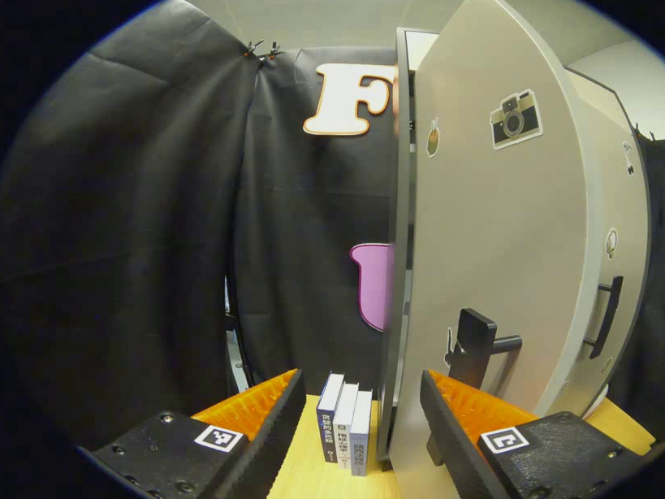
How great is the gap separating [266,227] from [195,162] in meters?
0.277

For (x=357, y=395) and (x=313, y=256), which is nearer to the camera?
(x=357, y=395)

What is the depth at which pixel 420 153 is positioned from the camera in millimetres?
290

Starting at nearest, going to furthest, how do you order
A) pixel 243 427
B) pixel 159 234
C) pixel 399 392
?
pixel 243 427
pixel 399 392
pixel 159 234

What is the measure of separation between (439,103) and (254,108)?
2.025 ft

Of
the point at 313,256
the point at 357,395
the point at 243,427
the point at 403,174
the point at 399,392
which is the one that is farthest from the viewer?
the point at 313,256

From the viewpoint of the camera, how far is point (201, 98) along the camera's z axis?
1.437 feet

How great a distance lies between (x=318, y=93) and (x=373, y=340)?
0.830m

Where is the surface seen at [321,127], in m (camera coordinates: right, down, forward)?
(-0.040, -0.369, 0.623)

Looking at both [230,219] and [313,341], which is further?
[313,341]

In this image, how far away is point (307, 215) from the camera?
68.0 centimetres

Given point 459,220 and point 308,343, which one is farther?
point 308,343

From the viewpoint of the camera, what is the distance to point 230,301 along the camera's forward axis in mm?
667

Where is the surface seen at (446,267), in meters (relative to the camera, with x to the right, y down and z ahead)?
(0.108, 0.019, 0.227)

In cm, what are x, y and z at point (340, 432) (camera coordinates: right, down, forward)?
(0.1, 40.0, 38.5)

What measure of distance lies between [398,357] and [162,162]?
1.810 ft

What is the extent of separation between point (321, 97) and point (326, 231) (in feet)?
1.444

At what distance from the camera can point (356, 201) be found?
65.4 cm

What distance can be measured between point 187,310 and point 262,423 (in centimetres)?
49.9

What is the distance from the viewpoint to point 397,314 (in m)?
0.321

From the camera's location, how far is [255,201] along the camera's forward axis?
659 mm

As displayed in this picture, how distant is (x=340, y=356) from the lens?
709mm

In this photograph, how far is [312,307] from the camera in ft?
2.301
